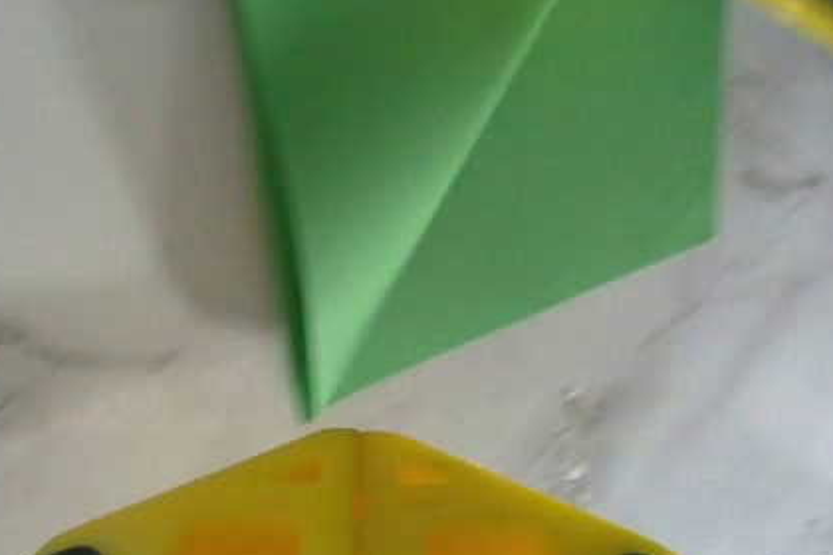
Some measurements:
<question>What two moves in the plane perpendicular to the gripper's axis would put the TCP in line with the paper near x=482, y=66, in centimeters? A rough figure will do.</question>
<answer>It's 2 cm right and 4 cm up in the gripper's frame.</answer>
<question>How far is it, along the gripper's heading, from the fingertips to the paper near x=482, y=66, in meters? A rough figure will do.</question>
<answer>The paper near x=482, y=66 is 0.05 m ahead.</answer>
